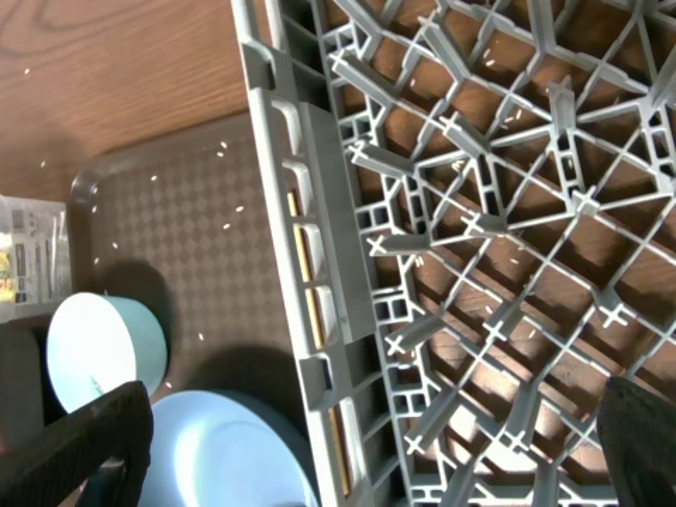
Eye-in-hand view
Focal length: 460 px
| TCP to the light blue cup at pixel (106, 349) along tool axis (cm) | 29.0 |
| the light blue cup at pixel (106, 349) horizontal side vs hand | left |
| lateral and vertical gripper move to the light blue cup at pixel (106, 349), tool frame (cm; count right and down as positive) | (-26.8, 20.1) |
